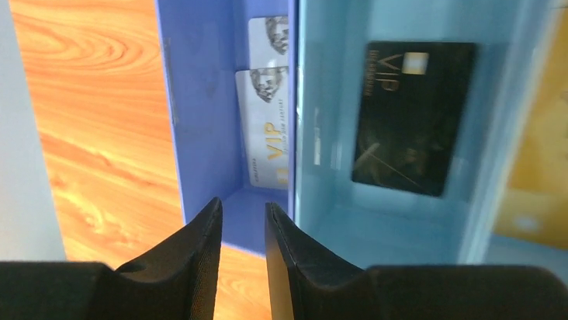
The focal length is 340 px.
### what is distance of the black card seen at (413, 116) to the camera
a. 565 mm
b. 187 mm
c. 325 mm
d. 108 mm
b

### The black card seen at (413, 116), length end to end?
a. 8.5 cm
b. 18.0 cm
a

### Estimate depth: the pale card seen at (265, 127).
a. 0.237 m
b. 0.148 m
a

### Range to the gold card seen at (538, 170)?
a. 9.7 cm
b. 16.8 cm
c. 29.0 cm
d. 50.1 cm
b

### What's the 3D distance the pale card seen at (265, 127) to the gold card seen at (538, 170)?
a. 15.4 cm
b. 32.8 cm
a

